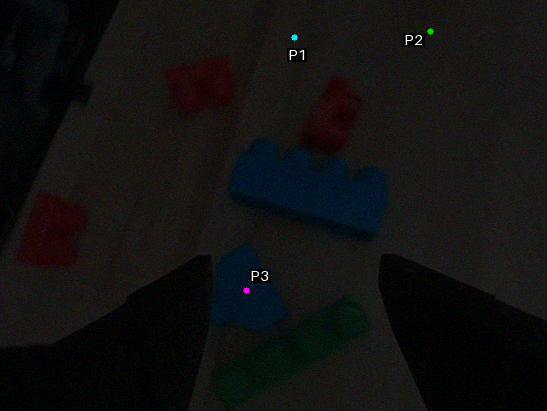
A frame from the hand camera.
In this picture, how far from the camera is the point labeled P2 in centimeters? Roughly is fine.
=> I'd estimate 38 centimetres.
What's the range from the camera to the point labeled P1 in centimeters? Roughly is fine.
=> Somewhere near 39 centimetres.
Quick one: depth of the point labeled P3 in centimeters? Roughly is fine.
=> The camera is 28 centimetres from the point labeled P3.
